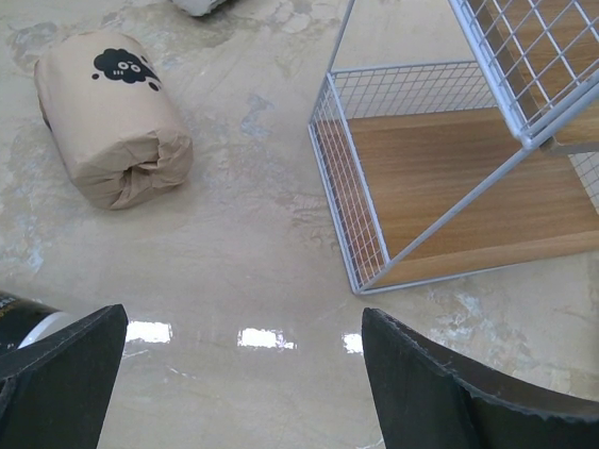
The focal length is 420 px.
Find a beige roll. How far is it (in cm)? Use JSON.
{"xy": [122, 137], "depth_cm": 31.5}
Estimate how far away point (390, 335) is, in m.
0.118
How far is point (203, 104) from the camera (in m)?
0.453
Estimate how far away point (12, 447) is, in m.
0.079
